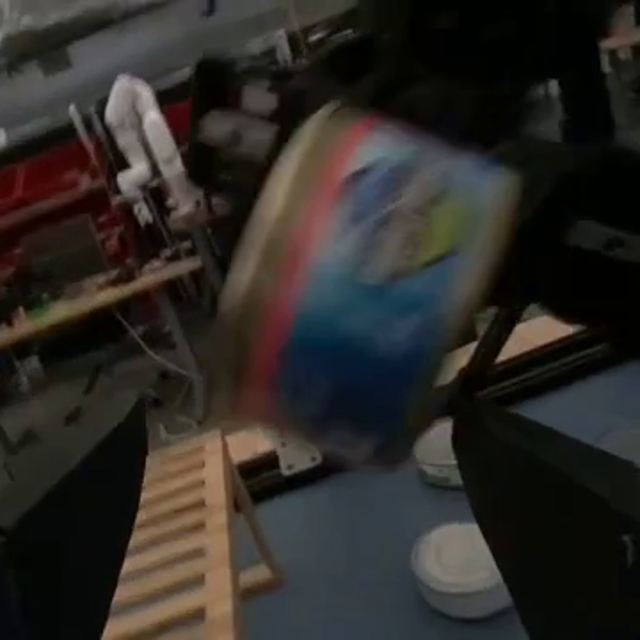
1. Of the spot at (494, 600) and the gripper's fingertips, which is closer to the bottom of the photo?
The spot at (494, 600) is nearer the bottom of the photo than the gripper's fingertips.
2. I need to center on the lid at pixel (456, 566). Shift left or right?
Right, I think.
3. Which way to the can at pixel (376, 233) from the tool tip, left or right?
Hmm, right.
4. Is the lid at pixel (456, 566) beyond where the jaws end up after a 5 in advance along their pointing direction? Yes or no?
yes
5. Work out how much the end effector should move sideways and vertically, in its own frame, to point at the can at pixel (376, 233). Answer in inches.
You'd move 0.5 in right and 1.3 in up.
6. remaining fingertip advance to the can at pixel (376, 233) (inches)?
Approximately 0.7 in.
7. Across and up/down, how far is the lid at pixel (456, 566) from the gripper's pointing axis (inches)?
Go 5.7 in right and 11.2 in down.
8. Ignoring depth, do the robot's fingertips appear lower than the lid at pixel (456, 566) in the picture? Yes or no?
No.
